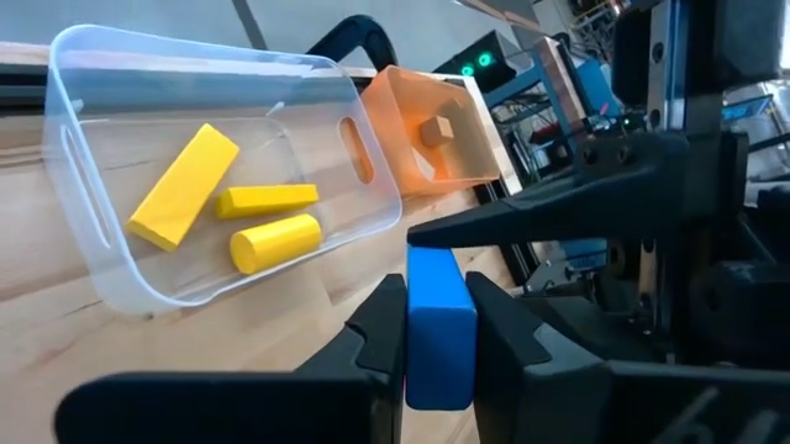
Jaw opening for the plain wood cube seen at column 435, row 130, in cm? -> 4.3 centimetres
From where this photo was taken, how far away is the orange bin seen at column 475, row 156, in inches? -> 21.2 inches
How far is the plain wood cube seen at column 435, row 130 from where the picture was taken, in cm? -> 52.0 centimetres
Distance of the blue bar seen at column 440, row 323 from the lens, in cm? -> 7.9 centimetres
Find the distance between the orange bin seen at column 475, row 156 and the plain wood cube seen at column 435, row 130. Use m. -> 0.067 metres
